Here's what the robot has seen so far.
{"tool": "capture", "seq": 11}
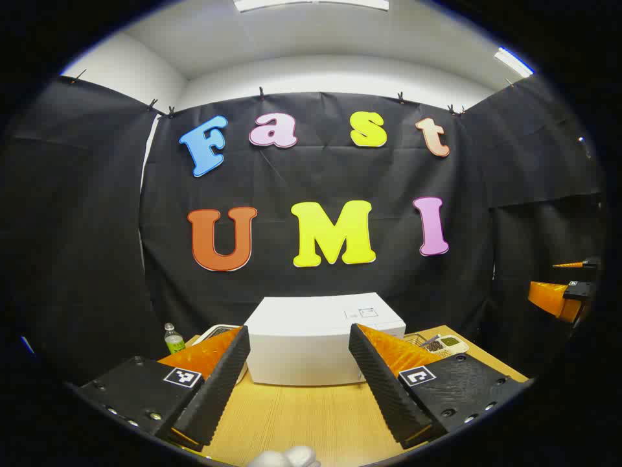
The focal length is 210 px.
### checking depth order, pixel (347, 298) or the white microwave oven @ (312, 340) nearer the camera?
The white microwave oven @ (312, 340)

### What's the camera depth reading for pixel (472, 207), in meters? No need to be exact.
Approximately 0.78 m

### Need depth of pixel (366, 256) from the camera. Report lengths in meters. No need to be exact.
Approximately 0.81 m

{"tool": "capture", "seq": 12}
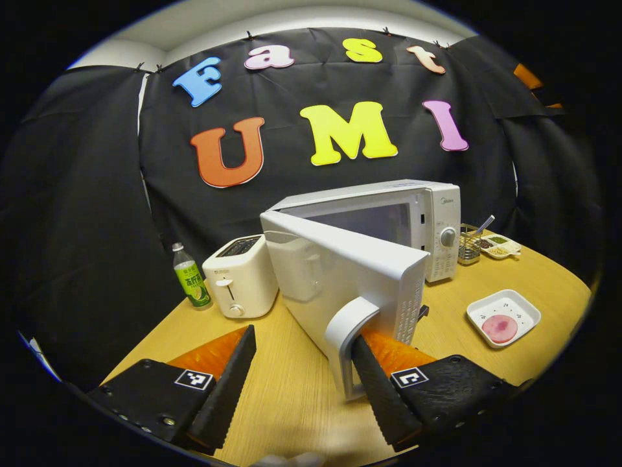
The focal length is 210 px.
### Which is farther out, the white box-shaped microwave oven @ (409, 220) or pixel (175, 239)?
Pixel (175, 239)

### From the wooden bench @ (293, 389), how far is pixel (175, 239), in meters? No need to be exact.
Approximately 0.76 m

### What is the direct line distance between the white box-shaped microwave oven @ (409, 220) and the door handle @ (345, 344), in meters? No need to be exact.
Approximately 0.34 m

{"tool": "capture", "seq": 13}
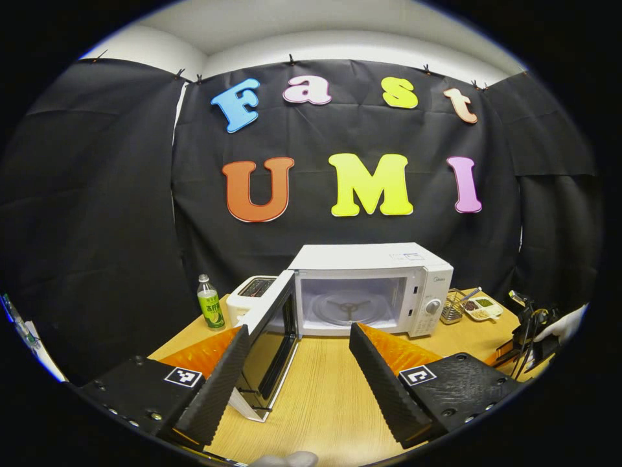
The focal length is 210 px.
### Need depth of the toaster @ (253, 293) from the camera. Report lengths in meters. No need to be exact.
Approximately 0.49 m

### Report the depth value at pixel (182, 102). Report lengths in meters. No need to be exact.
Approximately 0.70 m

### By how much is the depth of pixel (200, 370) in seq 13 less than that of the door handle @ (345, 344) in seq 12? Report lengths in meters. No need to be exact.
0.04 m

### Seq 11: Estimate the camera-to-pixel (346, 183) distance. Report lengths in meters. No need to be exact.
Approximately 0.83 m

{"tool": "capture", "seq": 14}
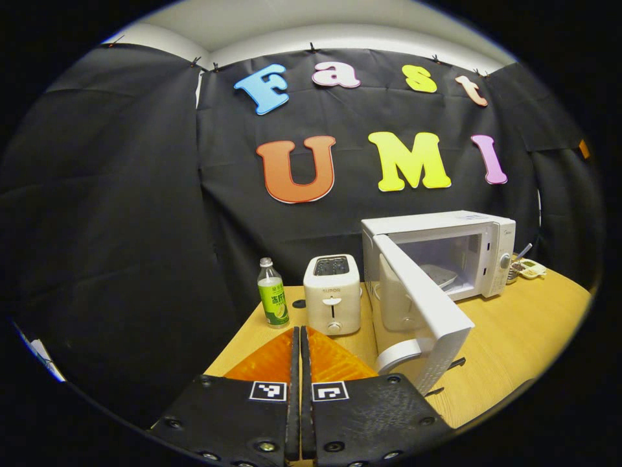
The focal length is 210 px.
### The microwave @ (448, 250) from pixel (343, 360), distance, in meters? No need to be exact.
Approximately 0.60 m

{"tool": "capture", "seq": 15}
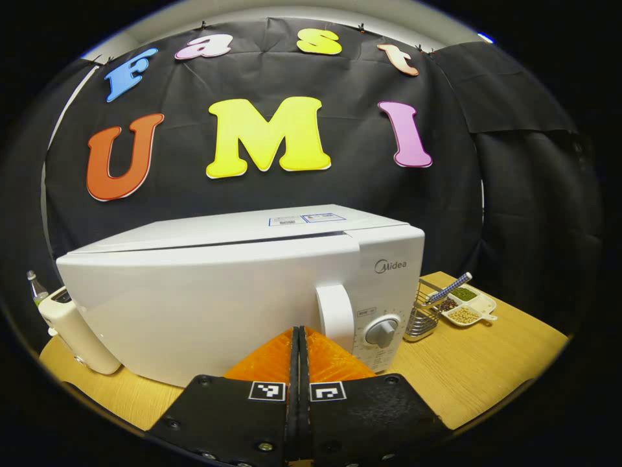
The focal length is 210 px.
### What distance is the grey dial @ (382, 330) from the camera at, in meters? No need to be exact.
Approximately 0.16 m

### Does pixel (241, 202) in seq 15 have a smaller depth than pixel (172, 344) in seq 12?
No

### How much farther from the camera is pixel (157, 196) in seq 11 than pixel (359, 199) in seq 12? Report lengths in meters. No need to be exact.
0.36 m

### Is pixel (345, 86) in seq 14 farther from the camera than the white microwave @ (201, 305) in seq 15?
Yes

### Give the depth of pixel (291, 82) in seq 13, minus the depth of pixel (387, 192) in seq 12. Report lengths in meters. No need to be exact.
0.36 m

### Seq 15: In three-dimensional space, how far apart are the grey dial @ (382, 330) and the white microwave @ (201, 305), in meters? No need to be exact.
Approximately 0.15 m

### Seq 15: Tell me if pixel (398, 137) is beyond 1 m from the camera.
No

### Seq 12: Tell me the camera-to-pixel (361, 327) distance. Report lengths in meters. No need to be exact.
Approximately 0.11 m

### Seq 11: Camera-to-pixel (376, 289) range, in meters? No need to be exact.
Approximately 0.79 m

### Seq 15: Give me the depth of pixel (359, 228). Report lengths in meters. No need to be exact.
Approximately 0.16 m

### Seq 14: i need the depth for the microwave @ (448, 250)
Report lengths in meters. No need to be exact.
Approximately 0.54 m

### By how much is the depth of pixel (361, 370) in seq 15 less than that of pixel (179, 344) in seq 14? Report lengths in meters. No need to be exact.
0.45 m

